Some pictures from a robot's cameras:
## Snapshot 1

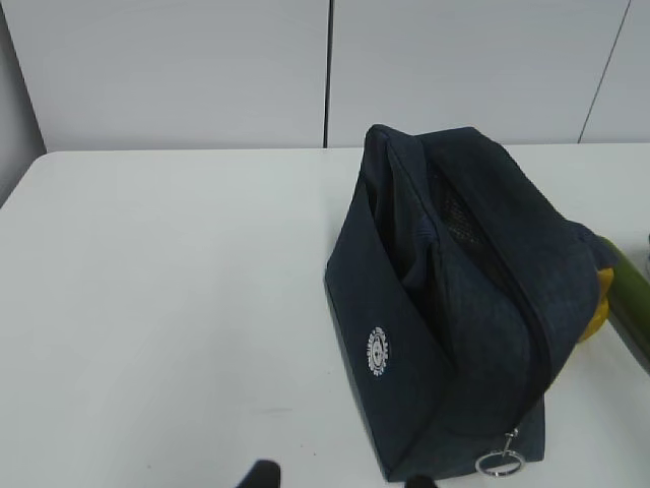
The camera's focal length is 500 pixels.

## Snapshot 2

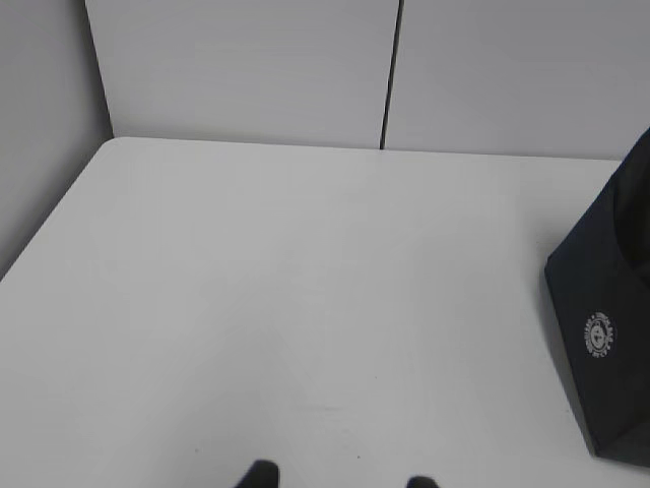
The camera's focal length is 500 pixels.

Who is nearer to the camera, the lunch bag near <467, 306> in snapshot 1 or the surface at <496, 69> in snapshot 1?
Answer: the lunch bag near <467, 306> in snapshot 1
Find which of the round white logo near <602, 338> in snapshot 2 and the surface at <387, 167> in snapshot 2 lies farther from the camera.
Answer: the surface at <387, 167> in snapshot 2
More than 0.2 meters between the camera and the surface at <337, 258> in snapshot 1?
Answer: yep
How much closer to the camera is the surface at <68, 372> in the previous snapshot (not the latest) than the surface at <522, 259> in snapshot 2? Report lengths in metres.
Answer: 0.10 meters
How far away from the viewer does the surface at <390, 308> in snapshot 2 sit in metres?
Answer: 0.42 meters
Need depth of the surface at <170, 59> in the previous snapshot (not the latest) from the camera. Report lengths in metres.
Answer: 0.52 meters
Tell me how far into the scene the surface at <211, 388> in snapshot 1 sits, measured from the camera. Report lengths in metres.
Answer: 0.36 meters
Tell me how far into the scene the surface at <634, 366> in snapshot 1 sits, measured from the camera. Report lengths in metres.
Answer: 0.39 meters
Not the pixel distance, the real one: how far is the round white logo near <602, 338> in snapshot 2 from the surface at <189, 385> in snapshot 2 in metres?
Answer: 0.29 meters
